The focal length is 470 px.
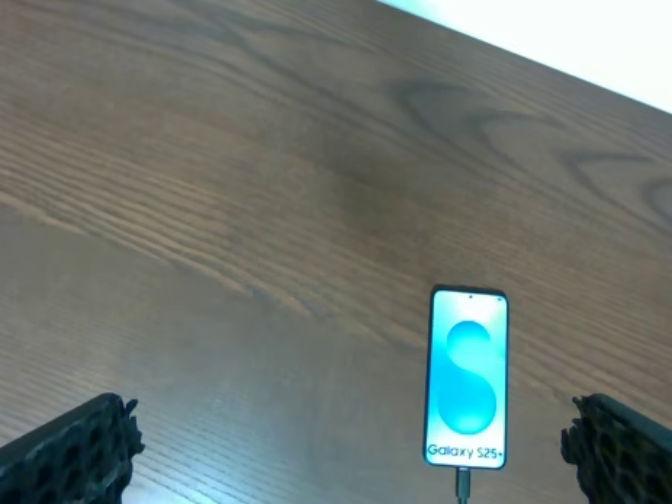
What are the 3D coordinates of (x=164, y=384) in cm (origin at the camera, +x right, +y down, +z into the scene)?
(-15.0, 11.6, 41.6)

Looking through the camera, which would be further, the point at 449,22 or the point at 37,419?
the point at 449,22

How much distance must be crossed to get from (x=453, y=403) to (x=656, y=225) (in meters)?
0.293

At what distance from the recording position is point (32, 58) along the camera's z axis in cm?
47.6

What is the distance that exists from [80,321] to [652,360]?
544 mm

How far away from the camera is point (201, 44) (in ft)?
1.618

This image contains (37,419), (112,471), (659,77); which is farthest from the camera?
(659,77)

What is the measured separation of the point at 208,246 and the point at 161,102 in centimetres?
15.7

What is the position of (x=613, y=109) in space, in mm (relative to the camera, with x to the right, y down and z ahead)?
(309, -159, 515)

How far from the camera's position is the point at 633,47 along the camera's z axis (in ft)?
1.517

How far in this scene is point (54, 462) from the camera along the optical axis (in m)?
0.076

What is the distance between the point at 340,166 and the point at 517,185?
0.607 ft

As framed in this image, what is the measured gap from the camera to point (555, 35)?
482 mm

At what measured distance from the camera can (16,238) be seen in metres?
0.434

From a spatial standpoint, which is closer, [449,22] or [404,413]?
[404,413]

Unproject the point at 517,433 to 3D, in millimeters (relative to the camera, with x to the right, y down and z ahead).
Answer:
(168, 168, 429)

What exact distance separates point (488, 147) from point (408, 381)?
10.01 inches

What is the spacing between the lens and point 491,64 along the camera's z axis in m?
0.515

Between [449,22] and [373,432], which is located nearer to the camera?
[373,432]

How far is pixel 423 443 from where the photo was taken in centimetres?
41.9

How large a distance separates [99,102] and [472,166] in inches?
14.96

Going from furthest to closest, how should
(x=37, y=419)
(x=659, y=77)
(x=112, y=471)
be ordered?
(x=659, y=77)
(x=37, y=419)
(x=112, y=471)

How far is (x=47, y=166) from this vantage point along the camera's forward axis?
1.482ft
